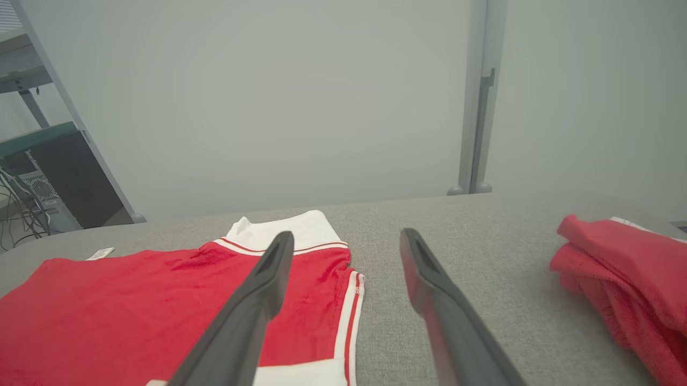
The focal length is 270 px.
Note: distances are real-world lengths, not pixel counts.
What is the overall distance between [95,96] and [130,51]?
15.2cm

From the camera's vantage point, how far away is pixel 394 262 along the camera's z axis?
0.266 meters

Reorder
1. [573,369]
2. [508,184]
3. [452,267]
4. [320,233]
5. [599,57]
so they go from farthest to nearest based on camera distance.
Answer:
[508,184]
[599,57]
[320,233]
[452,267]
[573,369]

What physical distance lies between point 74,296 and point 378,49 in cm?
60.3

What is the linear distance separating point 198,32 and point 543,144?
30.71 inches

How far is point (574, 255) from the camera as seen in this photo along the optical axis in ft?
0.587

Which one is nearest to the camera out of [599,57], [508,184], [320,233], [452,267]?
[452,267]

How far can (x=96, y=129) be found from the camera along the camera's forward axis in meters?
0.635

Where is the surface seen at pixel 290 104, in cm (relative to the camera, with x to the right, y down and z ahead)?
(-11.8, -19.6, 59.2)

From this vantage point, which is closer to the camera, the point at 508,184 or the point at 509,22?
the point at 509,22

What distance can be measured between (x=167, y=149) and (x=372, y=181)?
0.515 m

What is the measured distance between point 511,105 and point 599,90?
0.552 ft

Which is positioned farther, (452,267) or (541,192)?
(541,192)

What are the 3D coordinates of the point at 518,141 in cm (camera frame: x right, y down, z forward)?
(39.5, -11.4, 59.0)

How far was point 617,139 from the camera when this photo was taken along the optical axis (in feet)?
1.824

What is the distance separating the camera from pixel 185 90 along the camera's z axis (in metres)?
0.583

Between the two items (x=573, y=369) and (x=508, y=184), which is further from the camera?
(x=508, y=184)

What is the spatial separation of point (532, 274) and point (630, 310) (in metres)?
0.078

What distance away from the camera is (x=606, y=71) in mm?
499

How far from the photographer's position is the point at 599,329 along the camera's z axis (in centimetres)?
17.9

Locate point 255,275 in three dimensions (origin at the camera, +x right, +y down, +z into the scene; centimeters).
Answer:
(-2.8, 2.6, 8.3)

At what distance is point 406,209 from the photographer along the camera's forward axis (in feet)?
1.210

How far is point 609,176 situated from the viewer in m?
0.604
